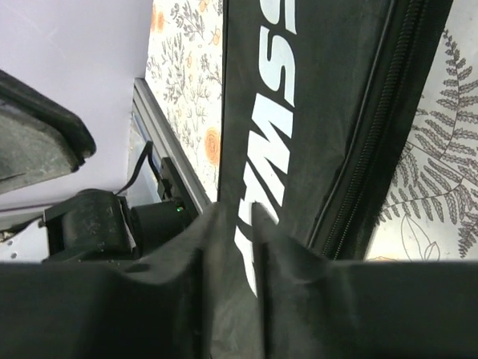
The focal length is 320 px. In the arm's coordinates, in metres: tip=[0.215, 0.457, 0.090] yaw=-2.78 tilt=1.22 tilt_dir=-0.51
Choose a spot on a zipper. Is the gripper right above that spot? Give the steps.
Zipper: at (408, 41)
Where the gripper would land: (330, 198)
Error right in the picture ≈ 0.046 m
Error up in the picture ≈ 0.076 m
Picture right, in the arm's axes = (cos(yaw), sin(yaw)) = (cos(-2.78), sin(-2.78)) = (-0.935, -0.354)
Picture up, in the arm's axes = (-sin(yaw), cos(yaw)) = (0.354, -0.935)
Move = error right * picture right + error up * picture up = 0.046 * (-0.935, -0.354) + 0.076 * (0.354, -0.935) = (-0.016, -0.087) m
Target = tip + move = (0.215, 0.457) + (-0.016, -0.087) = (0.199, 0.370) m
Length of the move = sqrt((-0.016)^2 + (-0.087)^2) = 0.088 m
Lined up (within 0.02 m)? 0.088 >= 0.02, so no
